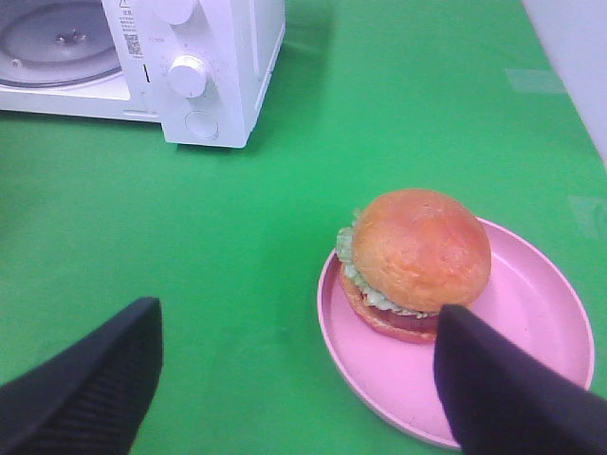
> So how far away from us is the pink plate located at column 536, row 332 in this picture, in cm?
about 36.7 centimetres
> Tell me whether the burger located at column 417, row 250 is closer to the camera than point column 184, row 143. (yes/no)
yes
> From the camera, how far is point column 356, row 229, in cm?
about 35.4 centimetres
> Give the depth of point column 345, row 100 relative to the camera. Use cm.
about 59.9 centimetres
